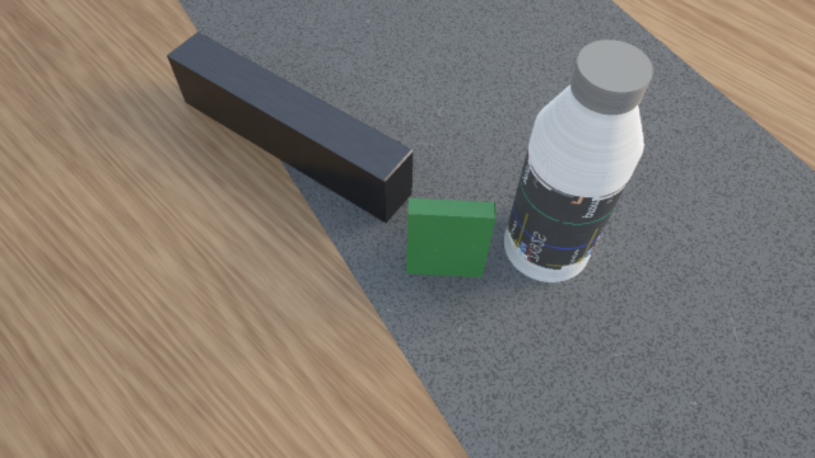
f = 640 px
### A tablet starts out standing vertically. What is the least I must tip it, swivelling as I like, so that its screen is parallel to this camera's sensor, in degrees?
57°

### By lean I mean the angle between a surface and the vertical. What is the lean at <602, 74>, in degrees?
90°

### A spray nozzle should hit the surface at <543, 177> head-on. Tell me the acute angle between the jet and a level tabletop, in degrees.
1°

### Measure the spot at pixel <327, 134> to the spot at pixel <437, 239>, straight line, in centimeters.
9.1 cm

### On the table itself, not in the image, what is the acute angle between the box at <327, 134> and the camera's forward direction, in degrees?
56°

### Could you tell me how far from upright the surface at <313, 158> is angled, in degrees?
0°

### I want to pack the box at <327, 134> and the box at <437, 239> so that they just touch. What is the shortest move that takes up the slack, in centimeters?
2.7 cm

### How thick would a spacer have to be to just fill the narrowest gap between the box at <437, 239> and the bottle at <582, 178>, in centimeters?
1.6 cm

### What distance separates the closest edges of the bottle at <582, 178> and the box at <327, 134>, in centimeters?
6.1 cm

